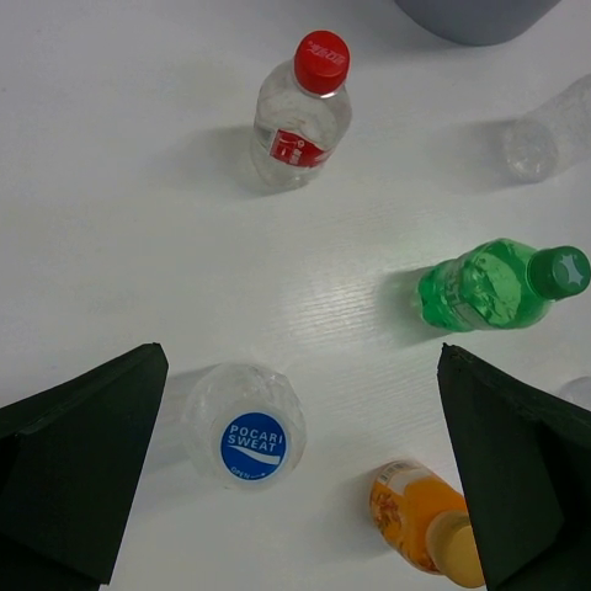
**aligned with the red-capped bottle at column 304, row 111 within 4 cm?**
Yes.

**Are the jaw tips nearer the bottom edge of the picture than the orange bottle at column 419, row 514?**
No.

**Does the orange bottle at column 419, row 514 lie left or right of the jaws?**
right

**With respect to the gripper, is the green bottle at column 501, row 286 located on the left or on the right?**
right

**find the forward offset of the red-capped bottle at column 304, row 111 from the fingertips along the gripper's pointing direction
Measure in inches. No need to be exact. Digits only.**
8

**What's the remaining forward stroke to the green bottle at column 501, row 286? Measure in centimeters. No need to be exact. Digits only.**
12

